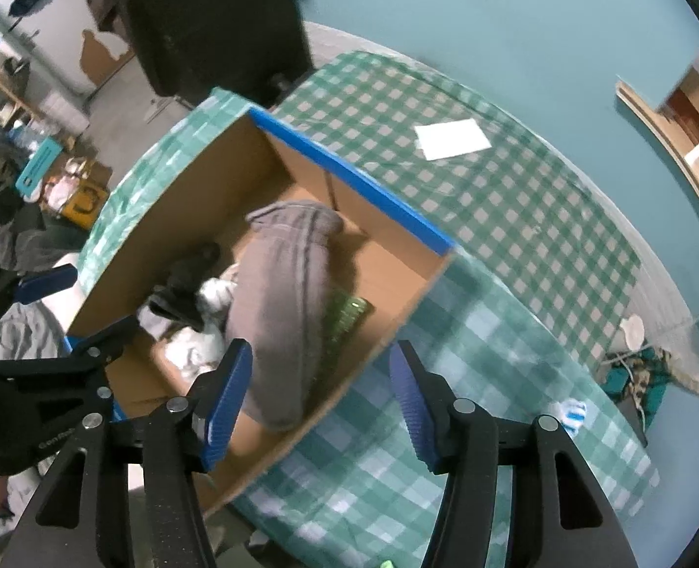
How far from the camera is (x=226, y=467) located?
26.4 centimetres

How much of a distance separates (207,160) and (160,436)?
25.4 cm

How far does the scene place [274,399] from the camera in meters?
0.242

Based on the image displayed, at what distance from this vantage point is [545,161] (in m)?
0.658

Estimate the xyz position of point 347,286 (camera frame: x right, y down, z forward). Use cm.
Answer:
(-0.2, 0.3, 30.8)

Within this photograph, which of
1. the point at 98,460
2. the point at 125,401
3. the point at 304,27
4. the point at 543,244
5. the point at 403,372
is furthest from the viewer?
the point at 304,27

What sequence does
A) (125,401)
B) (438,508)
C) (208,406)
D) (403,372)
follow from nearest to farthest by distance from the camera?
(208,406), (403,372), (125,401), (438,508)

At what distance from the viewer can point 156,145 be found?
14.11 inches

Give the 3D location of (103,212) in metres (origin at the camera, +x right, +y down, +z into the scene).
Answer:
(-0.364, -0.104, 0.333)

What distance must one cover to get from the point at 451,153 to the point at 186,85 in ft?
2.906

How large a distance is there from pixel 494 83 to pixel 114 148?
193.3 cm

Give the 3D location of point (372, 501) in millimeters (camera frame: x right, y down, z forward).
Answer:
(31, 230, 260)

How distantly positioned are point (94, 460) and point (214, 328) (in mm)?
248

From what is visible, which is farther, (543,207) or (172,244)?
(543,207)

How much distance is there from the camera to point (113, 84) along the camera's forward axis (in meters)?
1.446

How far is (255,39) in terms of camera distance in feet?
2.385

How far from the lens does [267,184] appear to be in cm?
33.7

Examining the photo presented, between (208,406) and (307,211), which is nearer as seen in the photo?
(208,406)

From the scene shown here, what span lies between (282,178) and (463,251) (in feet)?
0.728

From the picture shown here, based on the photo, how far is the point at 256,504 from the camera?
0.262 metres

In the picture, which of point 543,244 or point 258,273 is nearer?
point 258,273

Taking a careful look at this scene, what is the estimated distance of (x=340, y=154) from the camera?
71.9cm

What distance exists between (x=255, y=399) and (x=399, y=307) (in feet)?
0.534
